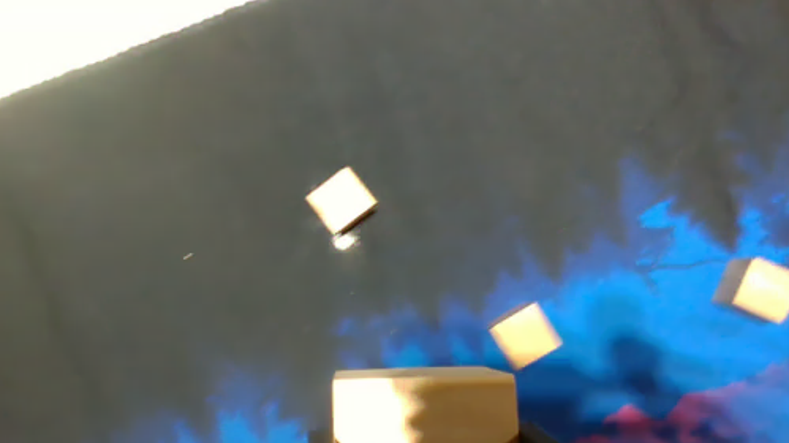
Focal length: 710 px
[request] To touch the cube at (524, 334) and then the block at (756, 288), should the gripper travel to the left or right? Format: JSON
[reply] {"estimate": "right"}
[request] If the block at (756, 288) stays put and the cube at (524, 334) is nudged so they touch, which way is the cube at (524, 334) nudged, left or right, as the camera sees it? Format: JSON
[reply] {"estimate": "right"}
